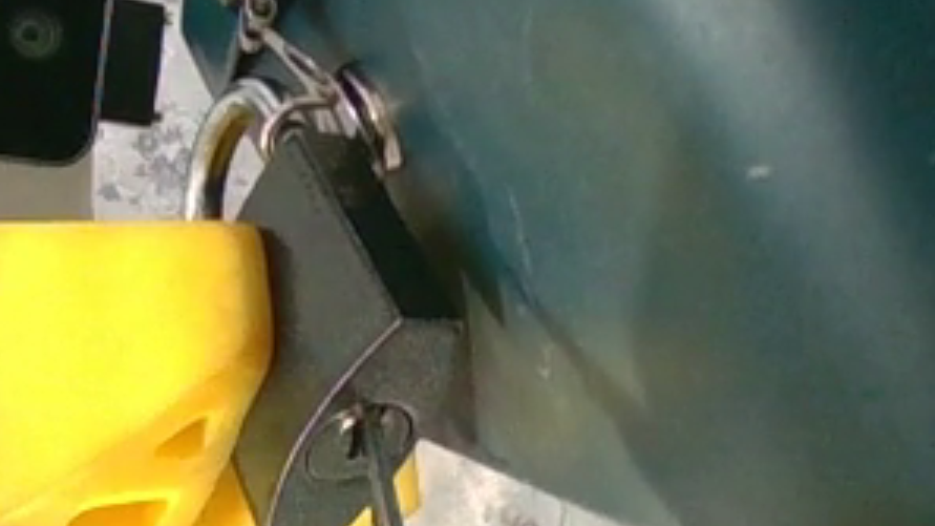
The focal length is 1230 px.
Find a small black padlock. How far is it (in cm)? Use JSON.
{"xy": [363, 382], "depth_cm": 11.0}
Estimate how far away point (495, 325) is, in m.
0.108
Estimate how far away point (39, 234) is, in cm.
12.5
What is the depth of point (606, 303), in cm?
8.4
